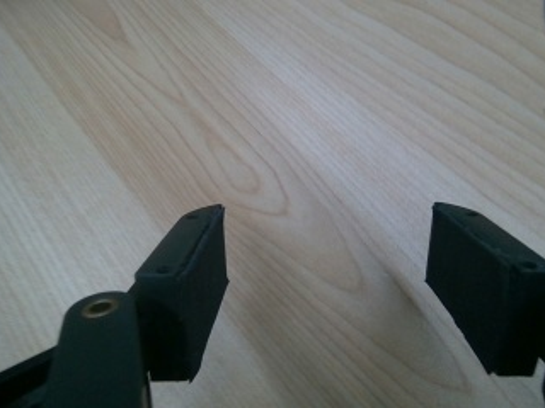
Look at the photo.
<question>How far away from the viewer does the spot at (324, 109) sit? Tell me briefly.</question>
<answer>Somewhere near 14.9 cm.</answer>
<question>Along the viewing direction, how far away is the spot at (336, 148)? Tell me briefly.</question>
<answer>Estimated at 14.1 cm.</answer>
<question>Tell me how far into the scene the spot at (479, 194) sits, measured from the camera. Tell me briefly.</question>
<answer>It's 12.7 cm away.</answer>
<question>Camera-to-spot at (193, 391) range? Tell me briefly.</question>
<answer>11.0 cm, roughly.</answer>
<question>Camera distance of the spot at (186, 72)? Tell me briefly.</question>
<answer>Around 16.4 cm.</answer>
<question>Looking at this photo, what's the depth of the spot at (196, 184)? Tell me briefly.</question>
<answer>About 14.0 cm from the camera.</answer>
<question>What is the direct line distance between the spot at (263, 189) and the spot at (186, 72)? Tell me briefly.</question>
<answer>Close to 6.9 cm.</answer>
